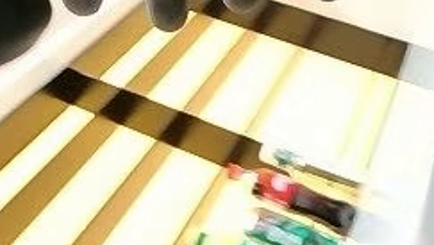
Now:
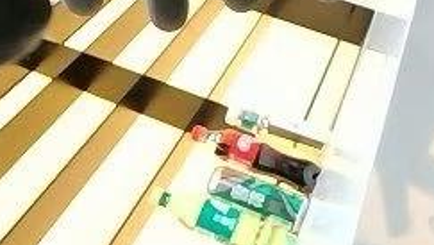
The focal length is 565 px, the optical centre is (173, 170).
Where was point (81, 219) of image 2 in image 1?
out of view
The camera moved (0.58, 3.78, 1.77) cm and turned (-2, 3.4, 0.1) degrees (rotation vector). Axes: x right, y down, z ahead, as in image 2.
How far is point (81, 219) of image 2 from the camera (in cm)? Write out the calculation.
Same point in image 1: out of view, so can't triangulate
Depth by eye ≈ 111.8 cm
